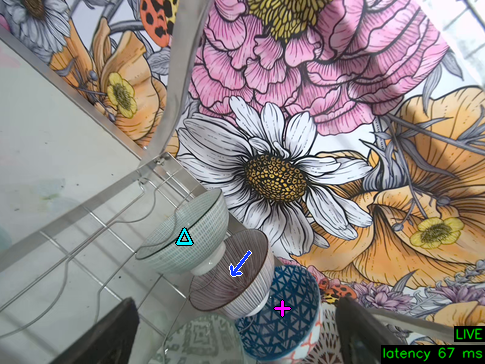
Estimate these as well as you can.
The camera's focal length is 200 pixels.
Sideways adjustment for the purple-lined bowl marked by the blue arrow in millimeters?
left by 3
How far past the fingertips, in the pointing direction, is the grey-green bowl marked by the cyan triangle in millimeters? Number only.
84
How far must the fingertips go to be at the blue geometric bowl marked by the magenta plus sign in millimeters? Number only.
226
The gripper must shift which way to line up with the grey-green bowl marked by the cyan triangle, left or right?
left
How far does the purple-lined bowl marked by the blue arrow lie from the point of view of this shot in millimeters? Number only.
279
